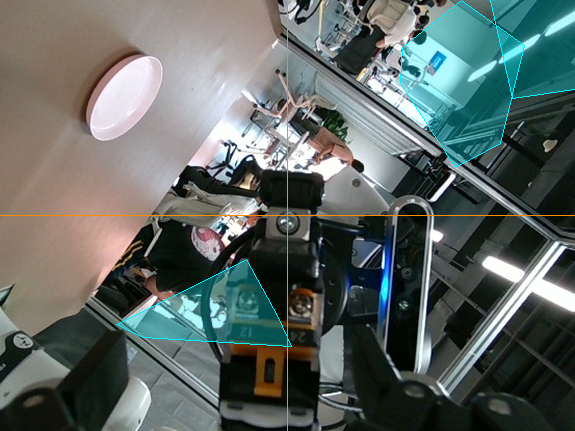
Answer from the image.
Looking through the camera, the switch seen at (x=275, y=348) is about 0.150 metres away.
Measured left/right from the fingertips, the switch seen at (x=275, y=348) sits 0.013 metres to the right.
